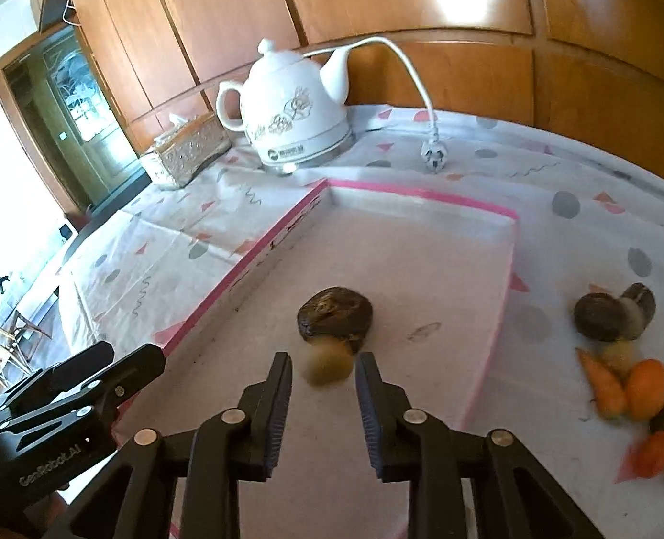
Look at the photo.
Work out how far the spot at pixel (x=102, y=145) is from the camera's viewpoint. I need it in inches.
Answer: The distance from the camera to the spot at pixel (x=102, y=145) is 105.5 in.
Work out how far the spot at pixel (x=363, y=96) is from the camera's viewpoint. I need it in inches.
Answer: The distance from the camera to the spot at pixel (x=363, y=96) is 16.9 in.
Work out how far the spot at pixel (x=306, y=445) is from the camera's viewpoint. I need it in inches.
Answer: The distance from the camera to the spot at pixel (x=306, y=445) is 5.6 in.
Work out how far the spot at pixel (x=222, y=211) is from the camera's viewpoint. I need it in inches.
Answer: The distance from the camera to the spot at pixel (x=222, y=211) is 14.2 in.
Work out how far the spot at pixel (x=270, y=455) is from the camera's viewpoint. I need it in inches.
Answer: The distance from the camera to the spot at pixel (x=270, y=455) is 2.6 in.
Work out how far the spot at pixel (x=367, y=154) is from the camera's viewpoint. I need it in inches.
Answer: The distance from the camera to the spot at pixel (x=367, y=154) is 14.5 in.
